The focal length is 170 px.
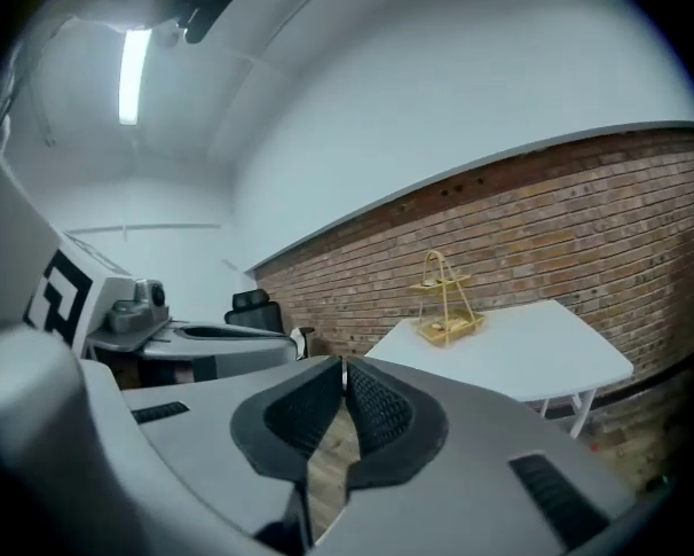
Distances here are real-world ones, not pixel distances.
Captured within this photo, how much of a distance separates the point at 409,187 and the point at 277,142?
1.37m

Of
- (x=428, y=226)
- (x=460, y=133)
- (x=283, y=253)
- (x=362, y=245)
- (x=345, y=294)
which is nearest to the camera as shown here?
(x=460, y=133)

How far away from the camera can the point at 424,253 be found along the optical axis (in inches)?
34.20

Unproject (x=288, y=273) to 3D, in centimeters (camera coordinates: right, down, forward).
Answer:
(-57.0, -4.3, 162.6)

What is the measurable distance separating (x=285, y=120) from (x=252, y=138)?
2.494 feet

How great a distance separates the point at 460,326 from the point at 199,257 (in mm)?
2527

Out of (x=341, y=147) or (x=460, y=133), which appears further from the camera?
(x=341, y=147)

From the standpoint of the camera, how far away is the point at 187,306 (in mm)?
1552

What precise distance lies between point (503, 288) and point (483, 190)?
466mm

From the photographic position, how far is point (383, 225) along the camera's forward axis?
0.98 meters

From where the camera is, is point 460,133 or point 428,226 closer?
point 460,133

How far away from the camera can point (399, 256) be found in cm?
95.6

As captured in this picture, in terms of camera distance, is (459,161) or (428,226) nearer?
(459,161)

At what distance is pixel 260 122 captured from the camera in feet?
4.80

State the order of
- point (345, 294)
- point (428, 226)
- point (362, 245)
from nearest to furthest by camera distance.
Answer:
point (428, 226), point (362, 245), point (345, 294)

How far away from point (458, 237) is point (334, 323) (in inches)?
40.30

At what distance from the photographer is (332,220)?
104.8cm

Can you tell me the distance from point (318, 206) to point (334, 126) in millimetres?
559

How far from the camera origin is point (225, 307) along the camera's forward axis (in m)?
1.89

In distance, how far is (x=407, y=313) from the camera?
3.186 feet

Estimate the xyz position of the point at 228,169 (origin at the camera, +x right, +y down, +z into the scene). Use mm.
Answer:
(-1781, -1631, 2043)

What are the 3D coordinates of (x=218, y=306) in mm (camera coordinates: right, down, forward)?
(-1575, 357, 1826)

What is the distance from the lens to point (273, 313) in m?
1.50
